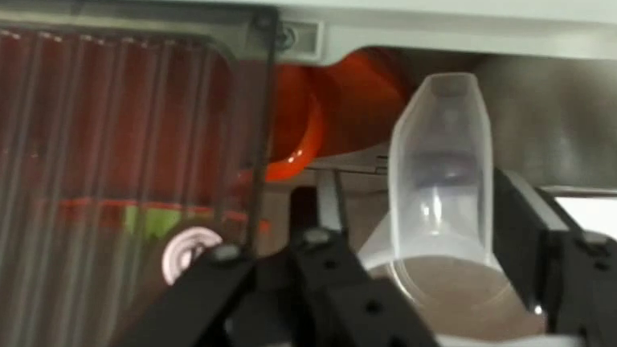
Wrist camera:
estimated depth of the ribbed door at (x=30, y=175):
15 centimetres.
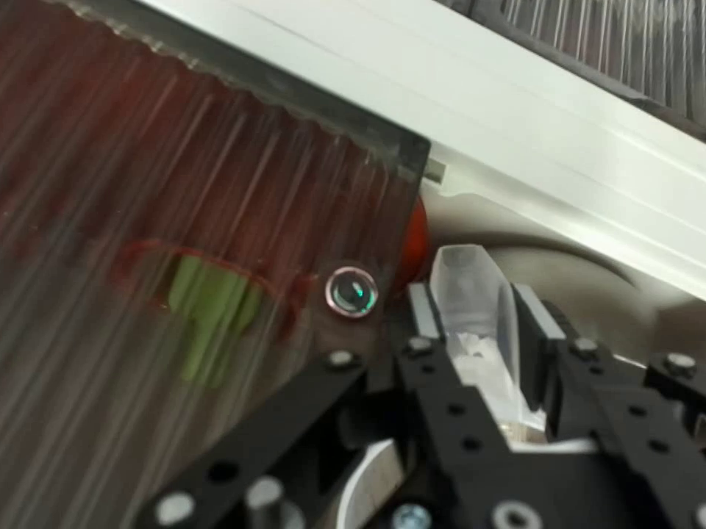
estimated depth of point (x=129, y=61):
17 centimetres.
